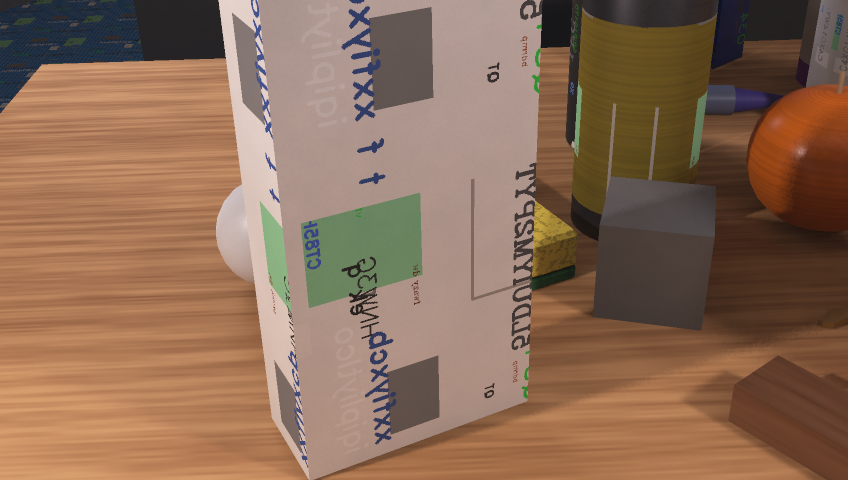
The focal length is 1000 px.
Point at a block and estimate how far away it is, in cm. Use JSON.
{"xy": [655, 252], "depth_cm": 40.8}
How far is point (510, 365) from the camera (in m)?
0.37
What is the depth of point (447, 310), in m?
0.34
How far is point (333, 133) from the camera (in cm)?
29.1
